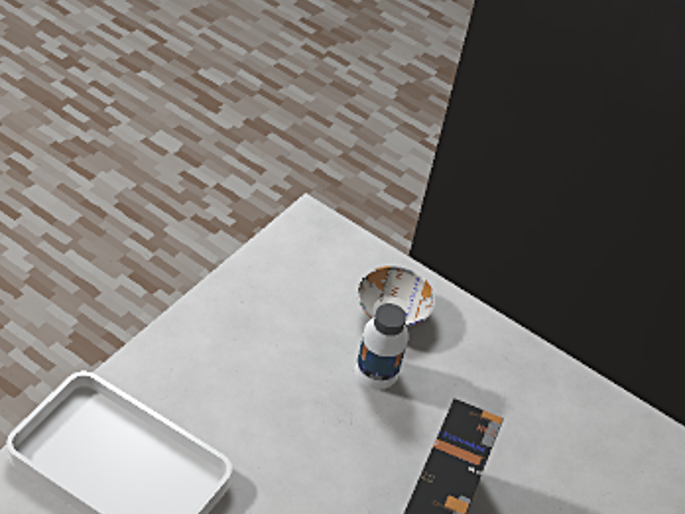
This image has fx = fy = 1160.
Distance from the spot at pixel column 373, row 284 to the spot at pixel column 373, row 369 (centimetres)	12.4 centimetres
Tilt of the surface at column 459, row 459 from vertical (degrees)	90°
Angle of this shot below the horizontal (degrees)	46°
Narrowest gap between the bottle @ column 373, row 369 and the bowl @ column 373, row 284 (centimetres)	1.8 centimetres
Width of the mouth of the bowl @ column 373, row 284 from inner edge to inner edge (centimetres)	7.8 centimetres
